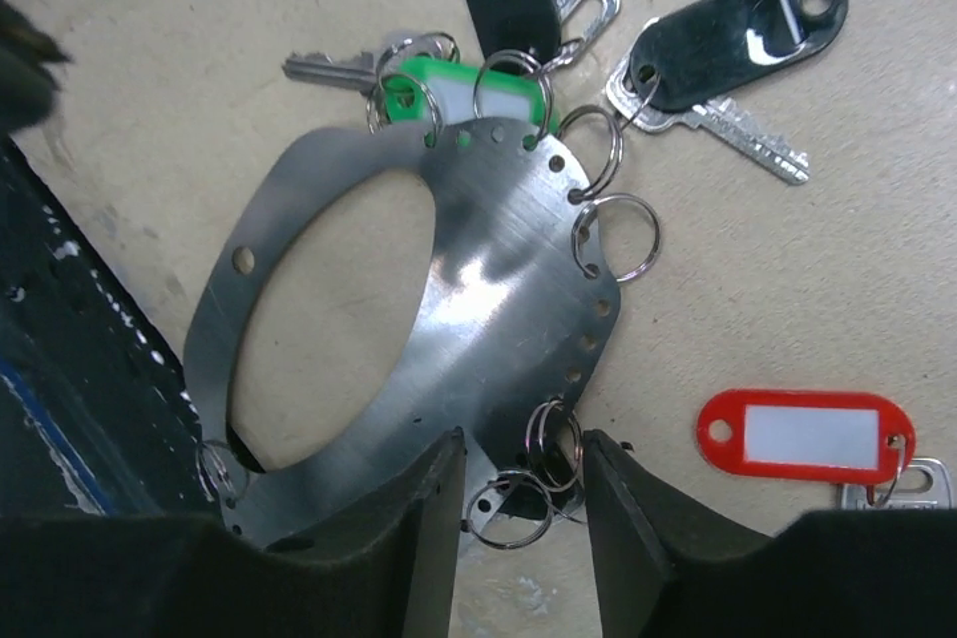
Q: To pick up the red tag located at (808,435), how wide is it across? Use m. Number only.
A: 0.022
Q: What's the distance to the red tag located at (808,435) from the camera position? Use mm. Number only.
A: 140
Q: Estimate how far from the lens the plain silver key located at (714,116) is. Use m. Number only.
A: 0.138
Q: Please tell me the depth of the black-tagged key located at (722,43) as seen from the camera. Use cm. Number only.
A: 13.4
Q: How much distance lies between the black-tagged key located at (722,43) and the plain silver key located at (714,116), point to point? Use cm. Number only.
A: 1.6
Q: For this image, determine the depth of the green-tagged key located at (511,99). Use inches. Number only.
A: 5.9
